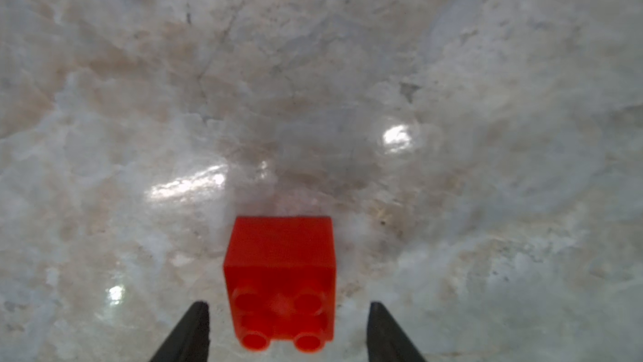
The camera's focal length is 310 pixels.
**Estimate the left/right move needed to align the gripper with the square red lego brick at column 280, row 262. Give it in cm.**
Roughly 0.4 centimeters to the left.

